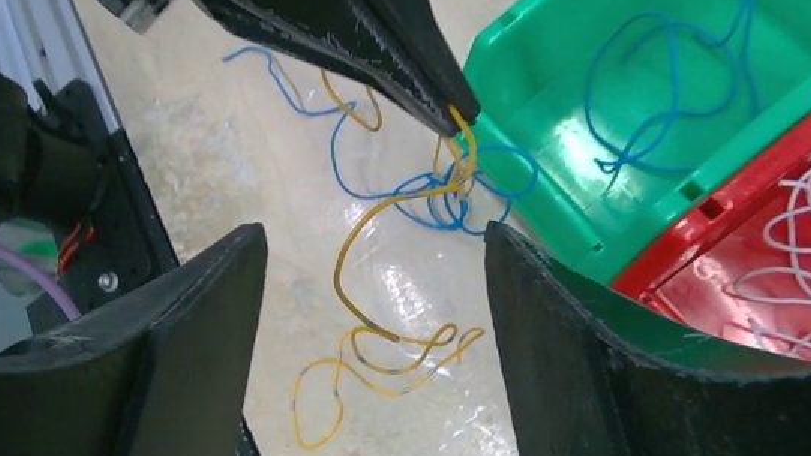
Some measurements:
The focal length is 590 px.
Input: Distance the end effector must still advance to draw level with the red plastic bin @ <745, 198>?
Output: about 4.9 centimetres
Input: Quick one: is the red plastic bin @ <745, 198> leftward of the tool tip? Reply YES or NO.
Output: NO
